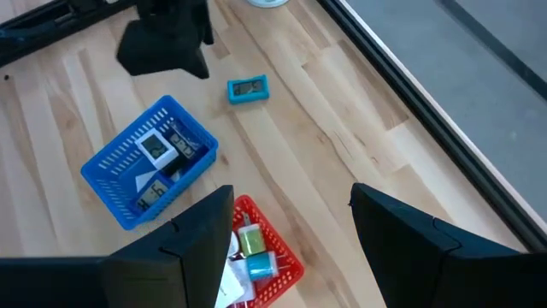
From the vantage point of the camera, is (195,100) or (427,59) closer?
(195,100)

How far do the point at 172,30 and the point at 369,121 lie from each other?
30.6 centimetres

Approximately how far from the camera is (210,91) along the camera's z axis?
45.1 cm

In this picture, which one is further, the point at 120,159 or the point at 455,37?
the point at 455,37

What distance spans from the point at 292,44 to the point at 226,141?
0.669 feet

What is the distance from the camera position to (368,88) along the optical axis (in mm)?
434

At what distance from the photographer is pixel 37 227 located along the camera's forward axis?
39.7 cm

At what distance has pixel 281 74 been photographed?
454mm

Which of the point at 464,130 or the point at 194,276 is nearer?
the point at 194,276

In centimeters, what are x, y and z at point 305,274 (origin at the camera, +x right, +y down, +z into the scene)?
(4.1, 15.3, 35.4)

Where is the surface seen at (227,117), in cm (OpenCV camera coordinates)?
(-7.1, -5.7, 43.4)

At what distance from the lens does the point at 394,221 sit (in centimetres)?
7.6

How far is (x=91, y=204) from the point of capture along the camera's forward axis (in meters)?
0.40

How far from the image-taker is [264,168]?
40.4cm

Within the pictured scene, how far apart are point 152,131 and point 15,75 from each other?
31.6 cm

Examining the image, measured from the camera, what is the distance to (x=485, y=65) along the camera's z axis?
56.94 inches

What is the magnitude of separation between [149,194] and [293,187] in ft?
0.64
